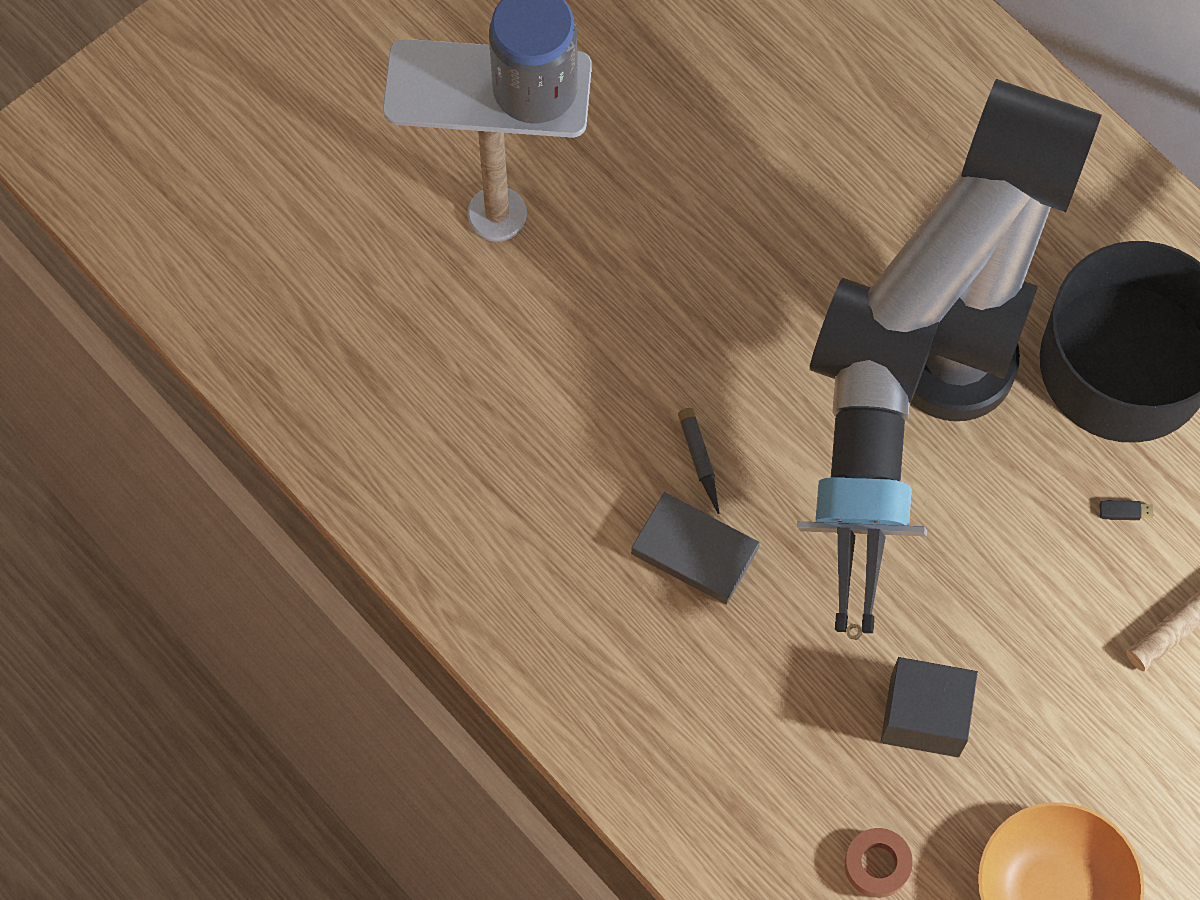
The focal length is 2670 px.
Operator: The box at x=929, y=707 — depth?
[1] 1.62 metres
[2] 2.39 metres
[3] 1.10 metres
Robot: [2] 2.39 metres
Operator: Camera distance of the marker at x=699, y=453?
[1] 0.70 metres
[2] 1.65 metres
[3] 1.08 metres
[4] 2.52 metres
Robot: [4] 2.52 metres
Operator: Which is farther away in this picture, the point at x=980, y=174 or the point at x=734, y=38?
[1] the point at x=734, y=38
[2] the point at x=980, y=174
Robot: [1] the point at x=734, y=38
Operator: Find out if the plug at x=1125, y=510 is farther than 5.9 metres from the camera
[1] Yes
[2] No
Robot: [2] No
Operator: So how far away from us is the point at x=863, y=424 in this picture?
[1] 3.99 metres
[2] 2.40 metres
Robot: [2] 2.40 metres
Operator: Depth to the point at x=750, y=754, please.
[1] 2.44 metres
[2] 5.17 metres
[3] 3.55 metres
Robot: [1] 2.44 metres
